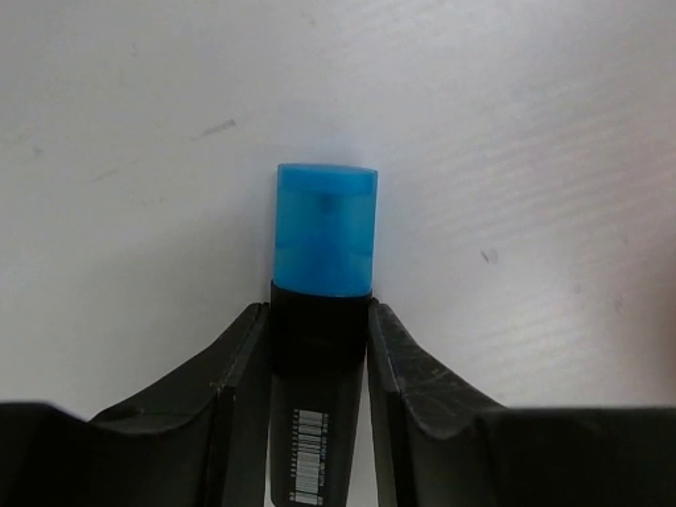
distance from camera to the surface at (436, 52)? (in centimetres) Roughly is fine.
13 cm.

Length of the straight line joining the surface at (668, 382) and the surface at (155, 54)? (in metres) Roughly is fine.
0.17 m.

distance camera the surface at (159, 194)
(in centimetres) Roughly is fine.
14 cm.

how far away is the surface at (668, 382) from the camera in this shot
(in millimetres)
151 mm.

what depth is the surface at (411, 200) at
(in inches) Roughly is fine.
6 in.

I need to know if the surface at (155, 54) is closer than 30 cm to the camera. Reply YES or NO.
YES.

